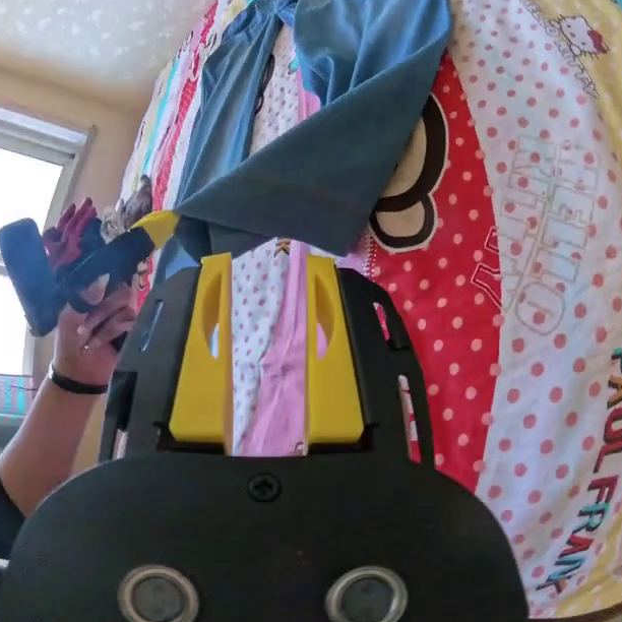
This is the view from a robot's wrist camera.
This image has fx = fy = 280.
(1) Now find how far the spot at pixel (245, 263) is from the spot at pixel (379, 166). Give it in centimetres.
Solution: 19.6 centimetres
(2) please estimate depth for the spot at pixel (395, 170)
Give it in centimetres.
Solution: 21.3 centimetres
(3) Tell me by how much the spot at pixel (245, 263) is farther from the camera than the spot at pixel (354, 159). Give it in centimetres.
Solution: 13.8 centimetres
